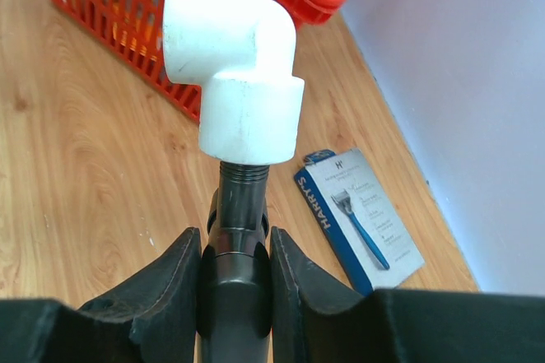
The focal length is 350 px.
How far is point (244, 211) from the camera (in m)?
0.128
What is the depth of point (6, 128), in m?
0.351
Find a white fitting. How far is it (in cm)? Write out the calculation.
Position in the image: (228, 37)
Endpoints: (174, 82), (303, 82)
Apparent size = 303 − 174 = 129 px
Actual size ≈ 4.4 cm
Depth = focal length × actual size / apparent size = 350 × 4.4 / 129 = 11.9 cm
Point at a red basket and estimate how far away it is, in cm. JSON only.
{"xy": [122, 20], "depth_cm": 37.7}
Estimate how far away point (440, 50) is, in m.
0.583
